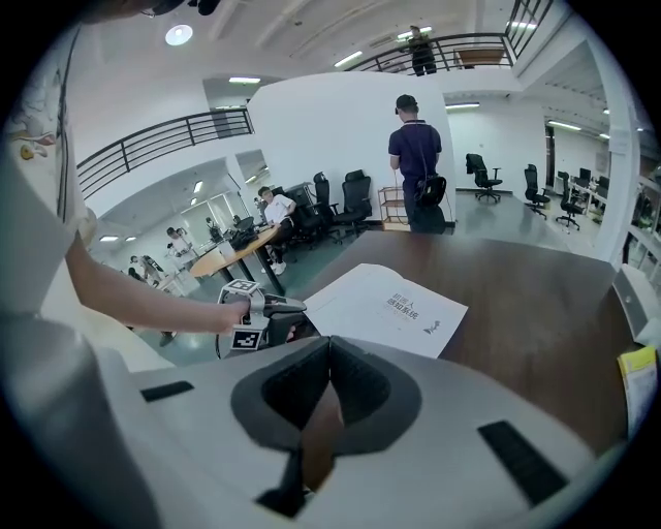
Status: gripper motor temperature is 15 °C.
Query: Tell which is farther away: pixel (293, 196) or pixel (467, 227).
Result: pixel (293, 196)
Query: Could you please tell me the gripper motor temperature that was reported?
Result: 15 °C
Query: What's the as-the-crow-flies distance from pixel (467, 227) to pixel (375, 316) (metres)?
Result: 2.72 meters
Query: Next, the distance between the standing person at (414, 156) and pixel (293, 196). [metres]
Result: 2.24 meters
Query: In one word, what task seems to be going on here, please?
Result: Grasping
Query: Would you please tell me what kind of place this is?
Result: An open, two-level office
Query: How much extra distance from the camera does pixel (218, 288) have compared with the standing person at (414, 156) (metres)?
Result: 1.67 meters
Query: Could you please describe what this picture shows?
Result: A wide-angle view past a dark gripper shows someone's hand using a handheld device with black-and-white markers near a white booklet on a brown table, with people and office chairs in the background.
